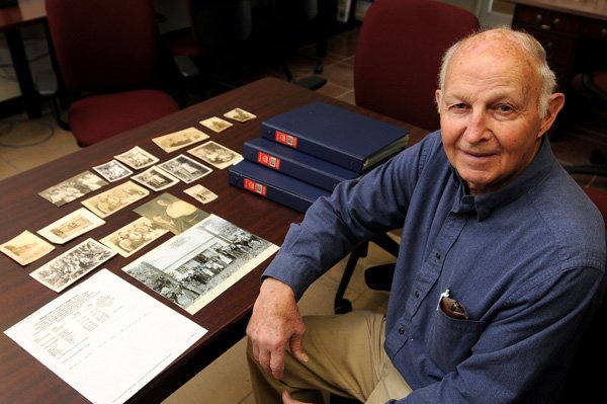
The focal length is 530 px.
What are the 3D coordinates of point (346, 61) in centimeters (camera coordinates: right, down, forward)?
(38, -126, 470)

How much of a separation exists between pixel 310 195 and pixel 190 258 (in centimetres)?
35

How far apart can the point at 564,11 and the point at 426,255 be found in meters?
2.60

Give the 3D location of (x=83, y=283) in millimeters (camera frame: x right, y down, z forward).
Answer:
(-470, 173, 1124)

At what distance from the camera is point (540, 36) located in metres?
3.28

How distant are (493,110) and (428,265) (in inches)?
13.6

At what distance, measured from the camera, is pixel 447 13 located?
6.33ft

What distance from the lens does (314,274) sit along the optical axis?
3.99 ft

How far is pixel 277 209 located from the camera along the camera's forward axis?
140cm

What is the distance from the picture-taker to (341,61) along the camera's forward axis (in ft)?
15.4

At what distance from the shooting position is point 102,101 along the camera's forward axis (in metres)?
2.48

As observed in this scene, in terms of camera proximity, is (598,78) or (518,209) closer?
(518,209)

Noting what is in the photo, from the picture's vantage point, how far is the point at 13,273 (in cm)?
113

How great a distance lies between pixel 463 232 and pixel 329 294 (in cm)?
128

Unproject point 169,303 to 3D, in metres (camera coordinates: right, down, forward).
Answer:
(-0.28, 0.21, 1.09)

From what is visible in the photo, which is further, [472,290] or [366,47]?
[366,47]

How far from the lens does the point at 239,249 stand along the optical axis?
49.1 inches

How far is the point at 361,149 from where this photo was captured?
1.42m

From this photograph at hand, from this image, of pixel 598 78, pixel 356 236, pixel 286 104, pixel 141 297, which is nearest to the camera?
pixel 141 297

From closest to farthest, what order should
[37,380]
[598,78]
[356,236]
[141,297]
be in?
1. [37,380]
2. [141,297]
3. [356,236]
4. [598,78]

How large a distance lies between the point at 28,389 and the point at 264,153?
2.63ft

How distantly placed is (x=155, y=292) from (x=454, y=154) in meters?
0.68

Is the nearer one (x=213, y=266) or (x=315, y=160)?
(x=213, y=266)
